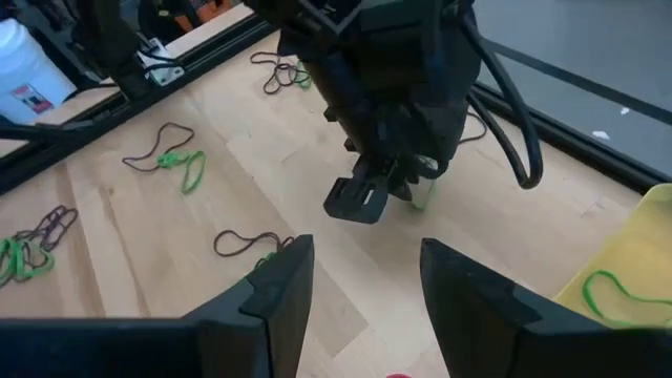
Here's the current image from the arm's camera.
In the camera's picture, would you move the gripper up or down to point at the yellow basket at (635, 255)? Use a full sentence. From the wrist cam's viewpoint, getting the tool on the yellow basket at (635, 255) means going down.
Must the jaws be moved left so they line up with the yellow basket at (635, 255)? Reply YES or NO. NO
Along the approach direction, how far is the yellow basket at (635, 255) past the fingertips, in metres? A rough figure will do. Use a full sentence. Projected onto the approach axis, the distance from the fingertips to the yellow basket at (635, 255) comes to 0.18 meters.
